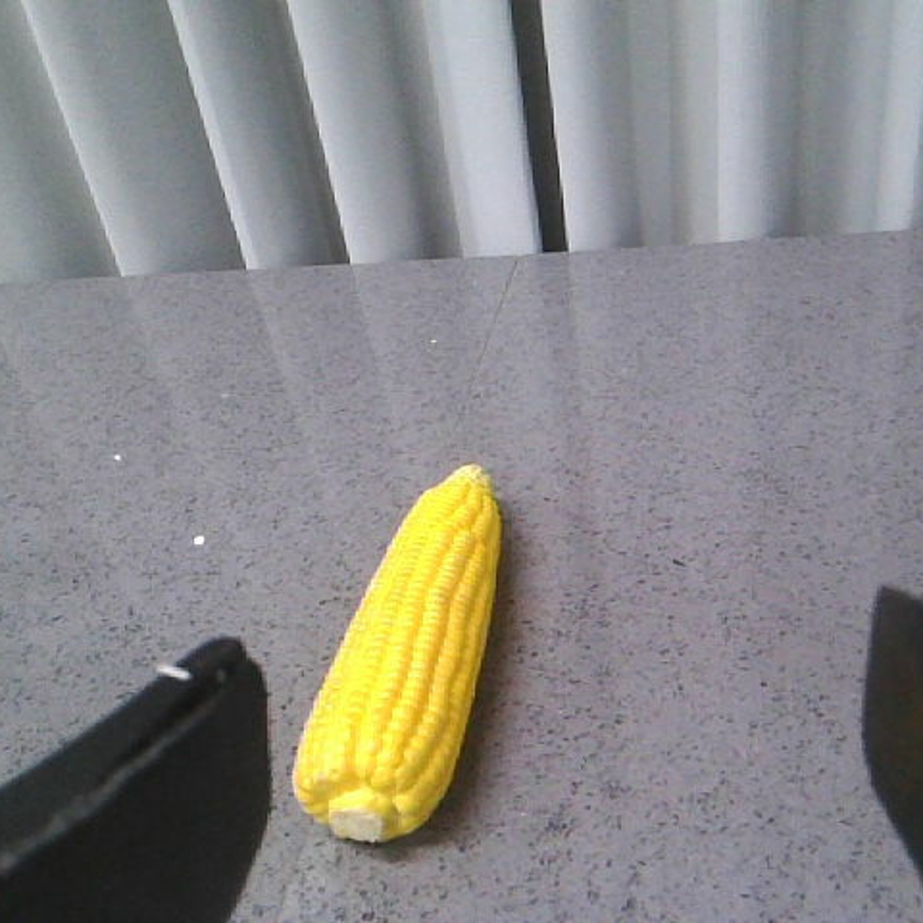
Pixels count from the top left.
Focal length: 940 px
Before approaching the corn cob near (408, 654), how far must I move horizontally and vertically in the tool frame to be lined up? 53 millimeters to the left and 110 millimeters down
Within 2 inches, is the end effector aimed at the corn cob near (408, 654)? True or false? false
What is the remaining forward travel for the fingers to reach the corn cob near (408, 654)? 177 millimeters
